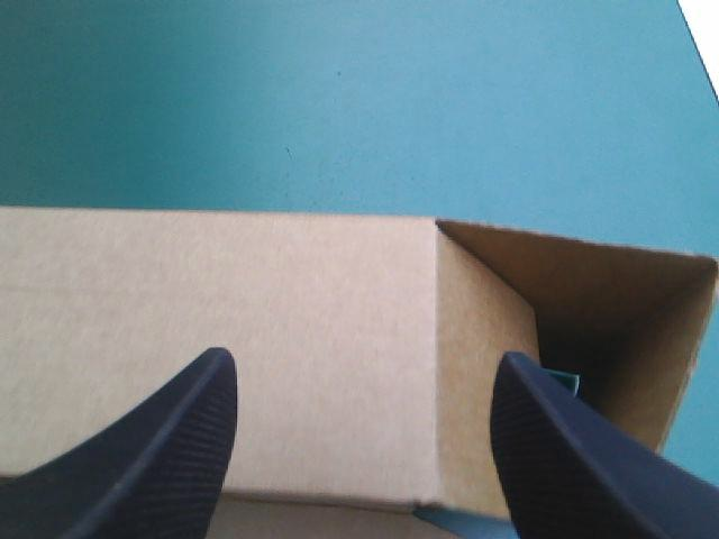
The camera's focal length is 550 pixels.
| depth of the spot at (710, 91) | 46.5 cm. |
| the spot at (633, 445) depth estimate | 8.4 cm. |
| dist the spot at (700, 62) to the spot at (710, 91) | 3.2 cm. |
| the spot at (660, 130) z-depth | 45.1 cm. |
